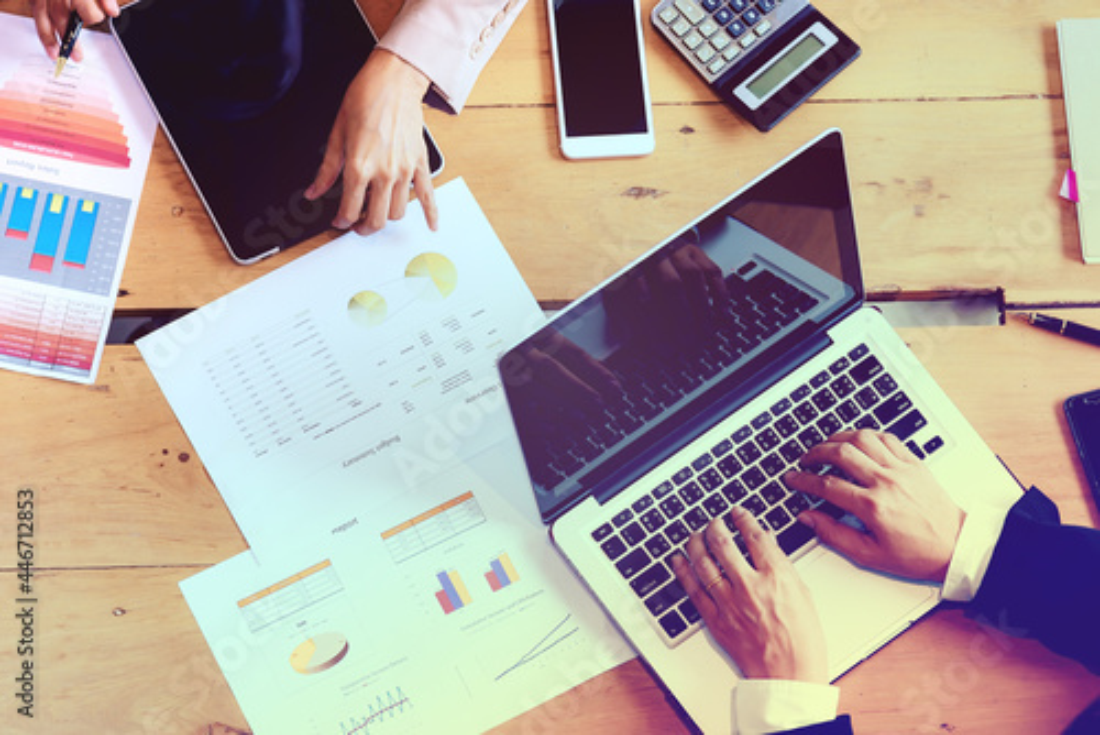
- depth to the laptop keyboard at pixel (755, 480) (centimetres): 79.5
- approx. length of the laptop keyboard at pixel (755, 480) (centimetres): 22.1
